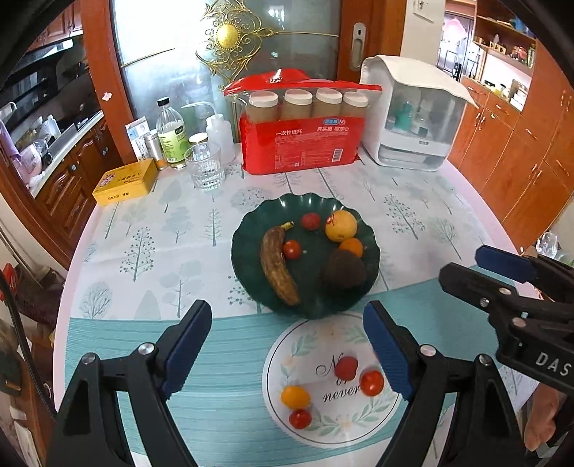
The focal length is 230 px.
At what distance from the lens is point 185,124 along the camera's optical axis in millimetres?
517

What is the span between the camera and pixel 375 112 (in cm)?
46.9

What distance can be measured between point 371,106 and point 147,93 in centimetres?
60.8

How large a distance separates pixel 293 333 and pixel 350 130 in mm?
424

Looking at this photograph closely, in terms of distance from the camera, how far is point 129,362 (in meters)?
0.058

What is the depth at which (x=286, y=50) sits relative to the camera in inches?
18.03

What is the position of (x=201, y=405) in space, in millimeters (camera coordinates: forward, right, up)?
(222, -115, -230)

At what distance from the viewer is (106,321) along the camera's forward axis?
0.281 m

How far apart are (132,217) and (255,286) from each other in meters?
0.354

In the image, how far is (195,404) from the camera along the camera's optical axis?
221 mm

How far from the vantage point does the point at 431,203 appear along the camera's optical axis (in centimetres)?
47.2

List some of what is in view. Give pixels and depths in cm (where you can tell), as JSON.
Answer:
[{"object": "brown banana", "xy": [276, 265], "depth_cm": 32.2}, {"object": "glass", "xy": [205, 171]}, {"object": "dark brown fruit", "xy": [342, 269], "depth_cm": 29.8}, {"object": "small tangerine", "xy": [352, 248]}, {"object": "dark green plate", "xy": [249, 230], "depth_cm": 38.7}, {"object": "white cabinet appliance", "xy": [413, 117], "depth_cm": 44.4}]

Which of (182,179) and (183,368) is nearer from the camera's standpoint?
(183,368)

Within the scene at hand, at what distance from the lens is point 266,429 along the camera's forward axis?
0.207 metres

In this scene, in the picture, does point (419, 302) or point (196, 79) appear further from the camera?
point (196, 79)

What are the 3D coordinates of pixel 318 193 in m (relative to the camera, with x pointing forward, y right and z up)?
(0.477, 0.068, 0.086)

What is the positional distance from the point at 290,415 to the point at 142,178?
560 millimetres

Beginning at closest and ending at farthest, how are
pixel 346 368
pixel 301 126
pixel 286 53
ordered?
pixel 346 368
pixel 301 126
pixel 286 53
